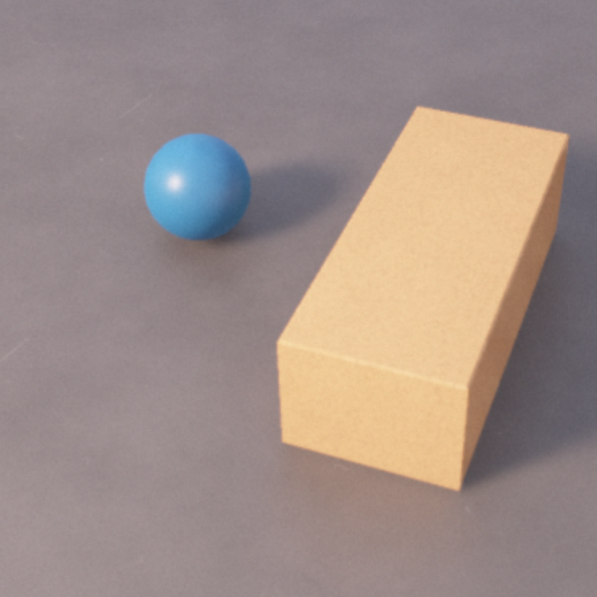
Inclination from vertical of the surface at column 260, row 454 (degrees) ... 90
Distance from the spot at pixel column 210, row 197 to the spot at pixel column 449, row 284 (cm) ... 11
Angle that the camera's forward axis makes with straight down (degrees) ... 49
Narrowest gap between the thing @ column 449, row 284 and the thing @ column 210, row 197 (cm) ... 5
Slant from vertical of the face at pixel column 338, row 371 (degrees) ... 0
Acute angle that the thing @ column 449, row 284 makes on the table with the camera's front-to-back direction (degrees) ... 23
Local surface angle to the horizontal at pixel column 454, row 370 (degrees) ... 0
